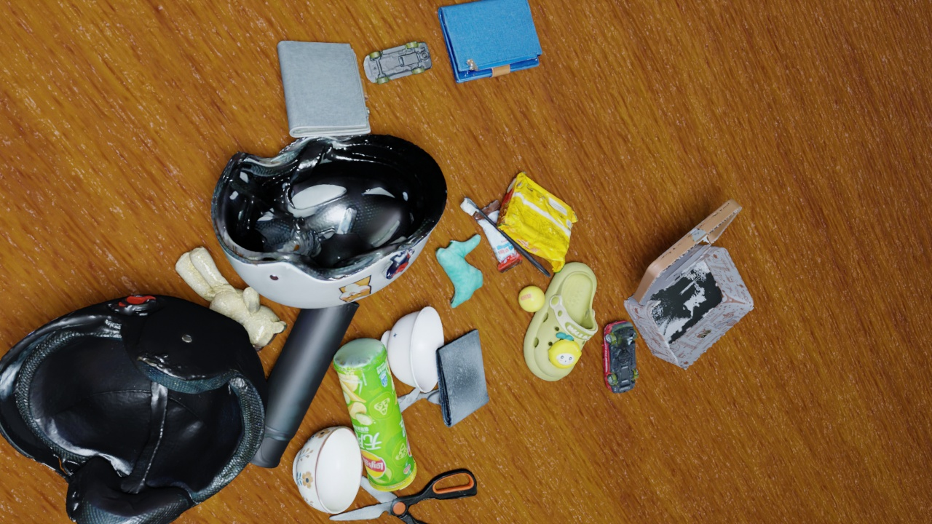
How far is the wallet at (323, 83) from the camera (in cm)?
84.7
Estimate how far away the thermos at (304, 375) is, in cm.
88.6
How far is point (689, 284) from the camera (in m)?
0.99
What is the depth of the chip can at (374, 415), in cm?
91.3
